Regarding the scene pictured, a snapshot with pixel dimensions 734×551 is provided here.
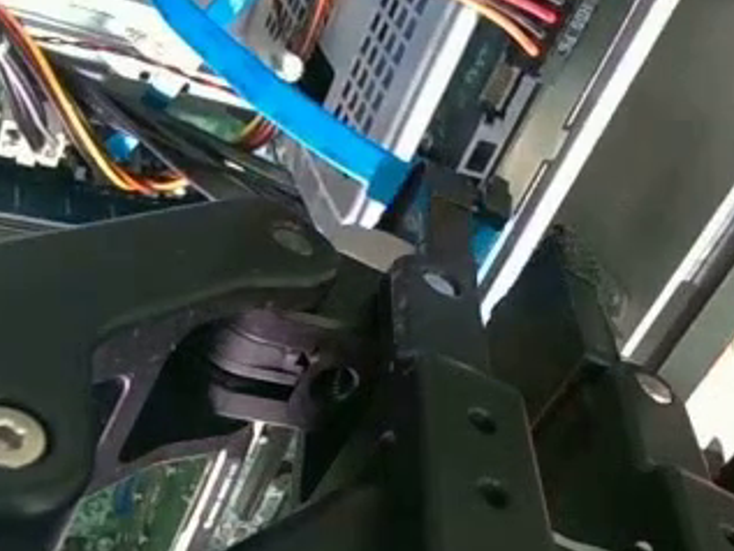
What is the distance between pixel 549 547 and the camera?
0.077 metres

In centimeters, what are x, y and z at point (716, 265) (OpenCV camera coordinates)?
(8.9, -0.3, 22.8)

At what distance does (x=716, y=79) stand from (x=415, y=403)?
194 mm

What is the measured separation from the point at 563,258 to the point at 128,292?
0.076 m

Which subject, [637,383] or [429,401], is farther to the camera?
[637,383]

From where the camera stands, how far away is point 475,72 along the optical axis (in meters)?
0.201

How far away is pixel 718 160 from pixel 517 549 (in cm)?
18.3

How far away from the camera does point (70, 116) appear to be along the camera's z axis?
0.263 m

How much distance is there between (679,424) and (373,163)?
67 millimetres

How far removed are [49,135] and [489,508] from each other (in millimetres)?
232

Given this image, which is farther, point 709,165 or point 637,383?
point 709,165

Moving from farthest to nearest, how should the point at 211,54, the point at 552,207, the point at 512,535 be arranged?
the point at 552,207
the point at 211,54
the point at 512,535

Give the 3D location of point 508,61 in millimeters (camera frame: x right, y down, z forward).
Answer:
(30, -46, 197)

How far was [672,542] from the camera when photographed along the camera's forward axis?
89 millimetres

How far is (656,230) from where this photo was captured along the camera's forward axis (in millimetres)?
251

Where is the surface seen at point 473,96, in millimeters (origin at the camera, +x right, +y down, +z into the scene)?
(24, -39, 203)

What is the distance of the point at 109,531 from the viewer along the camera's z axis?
1.416 ft

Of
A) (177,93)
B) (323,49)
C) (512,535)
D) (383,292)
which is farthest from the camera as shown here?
(177,93)

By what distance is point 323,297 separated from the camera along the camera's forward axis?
11.4cm

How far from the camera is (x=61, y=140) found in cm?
29.6

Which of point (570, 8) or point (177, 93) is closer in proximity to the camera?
point (570, 8)

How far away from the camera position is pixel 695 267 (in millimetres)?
230

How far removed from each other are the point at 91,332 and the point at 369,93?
16.0cm
